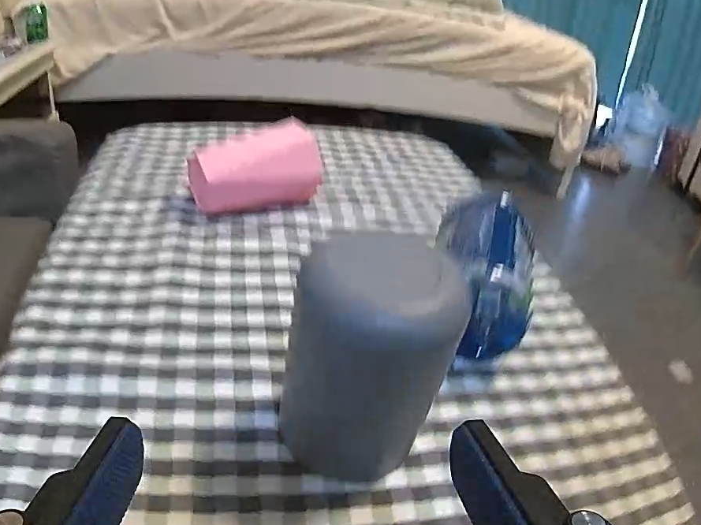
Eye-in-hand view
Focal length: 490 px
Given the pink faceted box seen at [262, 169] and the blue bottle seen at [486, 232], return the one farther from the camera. pink faceted box
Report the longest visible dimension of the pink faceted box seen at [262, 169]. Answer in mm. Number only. 107
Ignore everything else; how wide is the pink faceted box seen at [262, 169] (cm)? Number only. 6.2
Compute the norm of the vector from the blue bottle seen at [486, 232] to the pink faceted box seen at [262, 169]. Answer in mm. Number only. 176
